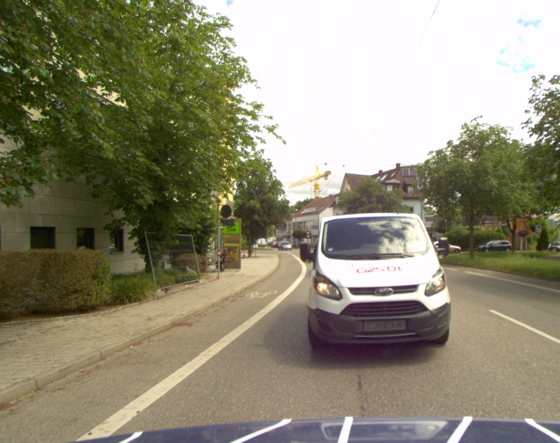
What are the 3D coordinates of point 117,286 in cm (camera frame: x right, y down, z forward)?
(-429, 182, 1072)

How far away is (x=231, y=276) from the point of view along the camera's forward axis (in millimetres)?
18266

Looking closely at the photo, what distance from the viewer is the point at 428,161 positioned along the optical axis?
69.0 ft

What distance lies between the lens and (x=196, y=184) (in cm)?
1158

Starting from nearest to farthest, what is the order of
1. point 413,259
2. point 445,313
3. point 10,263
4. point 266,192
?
point 445,313, point 413,259, point 10,263, point 266,192

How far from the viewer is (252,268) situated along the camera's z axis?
22.4 m

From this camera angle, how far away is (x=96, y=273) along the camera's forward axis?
8977 mm

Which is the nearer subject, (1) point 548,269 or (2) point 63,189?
(2) point 63,189

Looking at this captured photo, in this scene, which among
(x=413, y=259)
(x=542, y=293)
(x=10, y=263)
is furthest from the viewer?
(x=542, y=293)

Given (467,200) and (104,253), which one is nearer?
(104,253)

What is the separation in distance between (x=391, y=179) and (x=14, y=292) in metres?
49.3

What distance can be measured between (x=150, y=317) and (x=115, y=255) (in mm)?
5869

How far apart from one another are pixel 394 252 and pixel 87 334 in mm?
6125

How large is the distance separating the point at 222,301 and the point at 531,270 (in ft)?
41.6

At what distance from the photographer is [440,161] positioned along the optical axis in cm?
2062

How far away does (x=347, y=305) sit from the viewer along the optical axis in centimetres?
412

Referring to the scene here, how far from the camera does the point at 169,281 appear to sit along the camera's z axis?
12619 millimetres

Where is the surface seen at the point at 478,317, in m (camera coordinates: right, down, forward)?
(4.08, 1.96, 6.46)

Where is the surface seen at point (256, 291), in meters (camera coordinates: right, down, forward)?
(-0.70, 2.51, 12.80)

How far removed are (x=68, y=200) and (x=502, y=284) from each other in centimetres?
1431

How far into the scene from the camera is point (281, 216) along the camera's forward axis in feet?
115

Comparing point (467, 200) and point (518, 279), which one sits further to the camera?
point (467, 200)

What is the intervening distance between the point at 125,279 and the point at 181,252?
18.1ft
